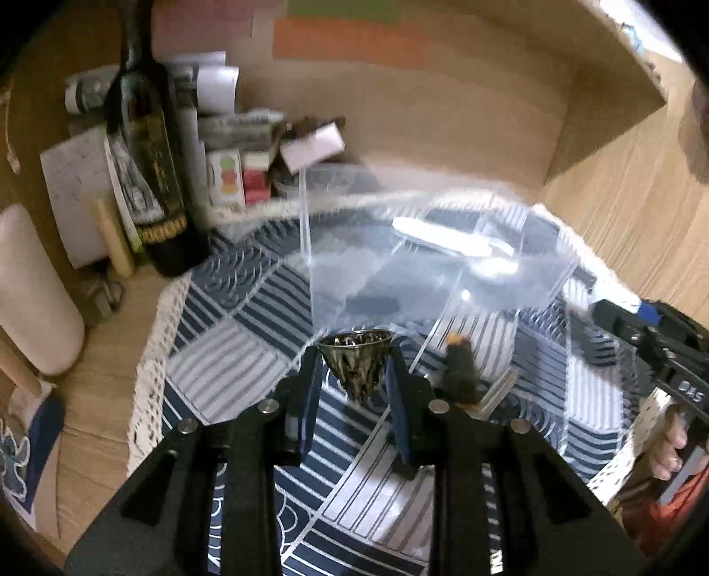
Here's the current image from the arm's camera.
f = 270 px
Could you check if the spot at (265, 63) is closer to the camera than 6.7 inches? Nope.
Tell me if the spot at (350, 511) is beyond 8 inches from the camera. Nope.
Which of these is closer to the viewer: the spot at (410, 281) or the spot at (270, 132)? Reply in plain English. The spot at (410, 281) is in front.
Tell me: the spot at (156, 459) or the spot at (372, 105), which is nearer the camera? Reply in plain English. The spot at (156, 459) is the nearer one.
Tell me how far into the scene the spot at (410, 59) sits, measured from the camera. Reply in plain English. Around 10.7 inches.
The spot at (372, 105) and the spot at (265, 63): distance? Reply in plain English. approx 6.3 inches
Q: distance between the spot at (350, 511) and the spot at (156, 459)? Reply in plain English. Best guess: 4.6 inches.
